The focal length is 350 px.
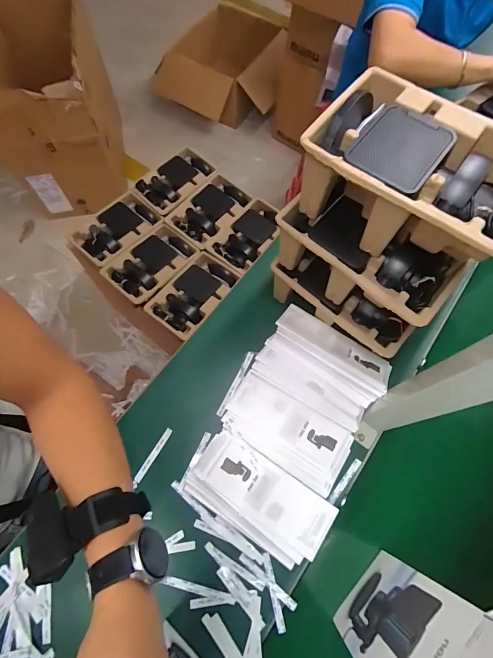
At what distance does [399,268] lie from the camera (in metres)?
0.452

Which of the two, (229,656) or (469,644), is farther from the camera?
(229,656)

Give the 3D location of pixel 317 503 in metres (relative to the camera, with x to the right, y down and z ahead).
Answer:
(0.100, 0.246, 0.496)

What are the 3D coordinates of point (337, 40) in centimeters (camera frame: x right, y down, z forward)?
(31.8, -100.5, 122.9)

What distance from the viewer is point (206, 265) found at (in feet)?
3.021

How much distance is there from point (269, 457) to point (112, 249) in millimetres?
691

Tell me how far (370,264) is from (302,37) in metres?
1.385

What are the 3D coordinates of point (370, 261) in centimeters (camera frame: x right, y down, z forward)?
(15.5, -8.4, 44.0)

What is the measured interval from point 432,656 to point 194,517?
1.031 feet

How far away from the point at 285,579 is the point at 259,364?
300 mm

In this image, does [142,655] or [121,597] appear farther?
[121,597]

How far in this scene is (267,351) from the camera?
0.572 metres

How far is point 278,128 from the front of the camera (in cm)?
178.9

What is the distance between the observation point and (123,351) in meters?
1.362

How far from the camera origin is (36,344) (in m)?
0.322

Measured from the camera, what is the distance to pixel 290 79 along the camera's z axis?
1.550 meters

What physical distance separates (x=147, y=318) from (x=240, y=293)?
0.850 m

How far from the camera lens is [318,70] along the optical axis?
1.399 m

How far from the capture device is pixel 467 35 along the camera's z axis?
31.40 inches

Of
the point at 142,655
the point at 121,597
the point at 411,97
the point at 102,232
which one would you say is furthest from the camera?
the point at 102,232

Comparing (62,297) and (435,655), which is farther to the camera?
(62,297)

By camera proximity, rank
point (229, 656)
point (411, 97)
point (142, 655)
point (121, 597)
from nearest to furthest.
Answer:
point (142, 655), point (121, 597), point (411, 97), point (229, 656)

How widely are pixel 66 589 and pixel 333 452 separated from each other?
43.5 cm
